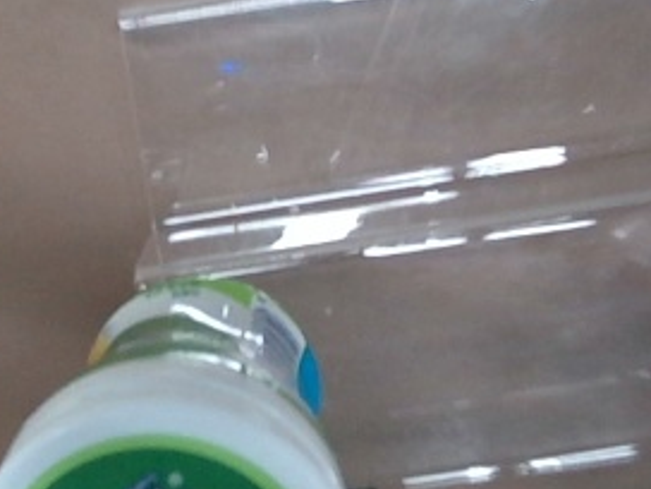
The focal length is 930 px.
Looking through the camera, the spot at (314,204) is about 351 millimetres away.
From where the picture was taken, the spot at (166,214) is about 347 millimetres away.
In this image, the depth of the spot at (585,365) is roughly 369 millimetres.
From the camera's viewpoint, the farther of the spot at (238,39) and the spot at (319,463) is the spot at (238,39).
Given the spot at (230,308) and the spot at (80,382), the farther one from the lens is the spot at (230,308).
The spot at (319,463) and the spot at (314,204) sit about 228 millimetres from each other.
